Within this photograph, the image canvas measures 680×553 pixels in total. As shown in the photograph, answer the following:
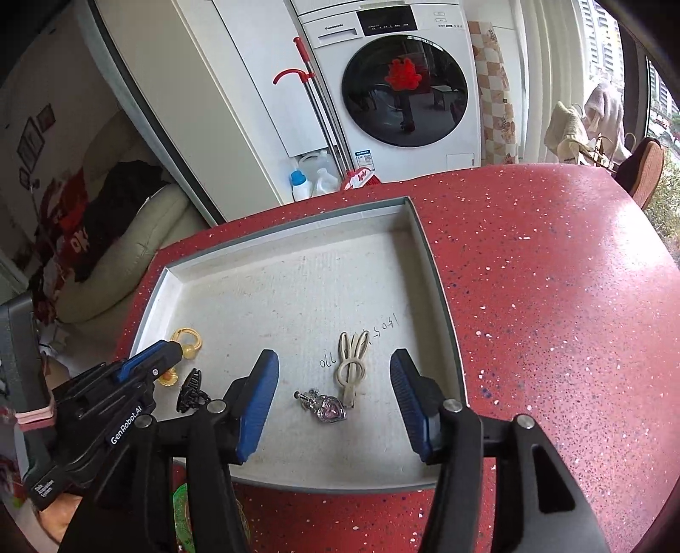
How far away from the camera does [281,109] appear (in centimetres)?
86.4

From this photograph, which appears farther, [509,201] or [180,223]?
[180,223]

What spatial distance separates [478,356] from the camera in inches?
5.94

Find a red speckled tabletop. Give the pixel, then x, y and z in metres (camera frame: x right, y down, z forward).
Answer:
(553, 298), at (0.171, 0.006, 0.149)

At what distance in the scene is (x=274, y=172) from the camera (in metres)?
0.88

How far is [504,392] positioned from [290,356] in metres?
0.15

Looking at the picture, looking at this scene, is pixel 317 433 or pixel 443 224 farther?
pixel 443 224

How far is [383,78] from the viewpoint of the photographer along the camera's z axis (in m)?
0.72

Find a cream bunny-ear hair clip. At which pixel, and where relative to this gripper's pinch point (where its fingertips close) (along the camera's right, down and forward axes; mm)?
(352, 362), offset (12, 11, 40)

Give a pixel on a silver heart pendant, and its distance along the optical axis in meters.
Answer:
(325, 406), 0.156 meters

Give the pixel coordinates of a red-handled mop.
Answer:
(302, 51)

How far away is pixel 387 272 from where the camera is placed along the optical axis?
0.21 meters

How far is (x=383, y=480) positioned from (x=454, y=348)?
3.49 inches

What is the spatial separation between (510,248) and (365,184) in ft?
2.86

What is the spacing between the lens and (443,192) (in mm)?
251

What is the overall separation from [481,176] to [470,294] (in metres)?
0.17

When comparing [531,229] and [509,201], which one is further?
[509,201]

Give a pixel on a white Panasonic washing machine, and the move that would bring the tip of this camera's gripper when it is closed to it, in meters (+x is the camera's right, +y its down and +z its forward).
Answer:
(400, 85), offset (0.250, -0.802, 0.603)

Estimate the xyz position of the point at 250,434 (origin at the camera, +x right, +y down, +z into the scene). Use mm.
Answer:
(-27, 48, 74)

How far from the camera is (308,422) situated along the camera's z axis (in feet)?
0.52

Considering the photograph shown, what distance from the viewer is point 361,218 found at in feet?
0.74

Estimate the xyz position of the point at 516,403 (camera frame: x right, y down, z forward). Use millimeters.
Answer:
(116, 71, 123)
